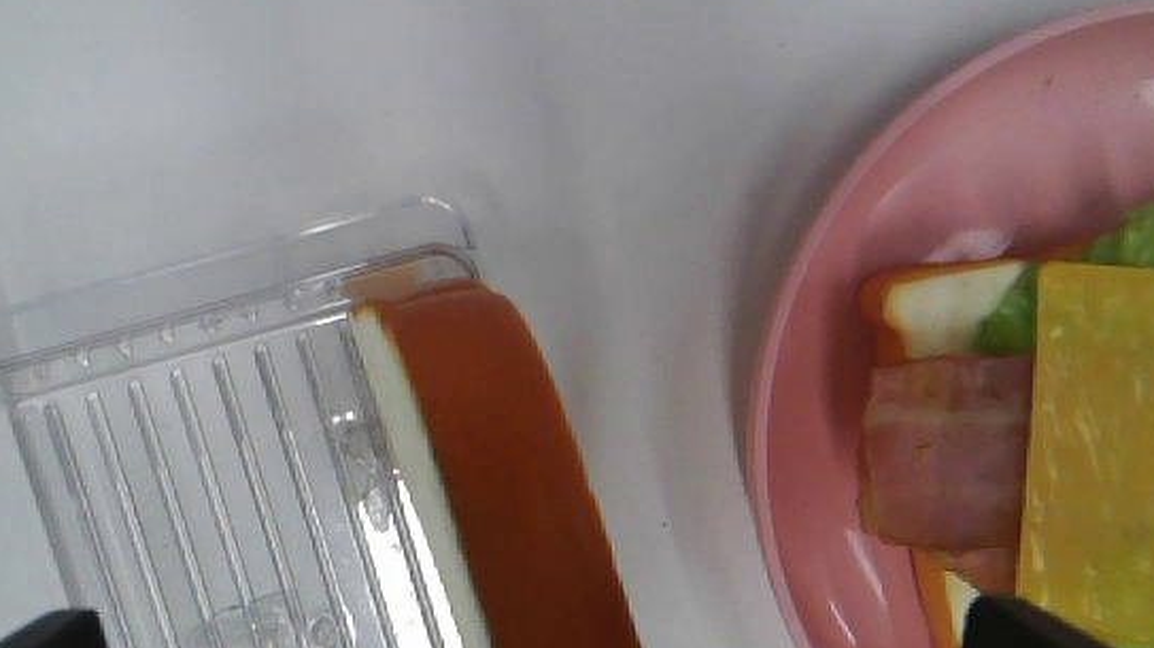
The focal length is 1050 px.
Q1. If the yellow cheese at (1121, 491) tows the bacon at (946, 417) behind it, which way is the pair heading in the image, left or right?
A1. right

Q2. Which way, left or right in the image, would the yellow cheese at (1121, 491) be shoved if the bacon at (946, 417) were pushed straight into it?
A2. right

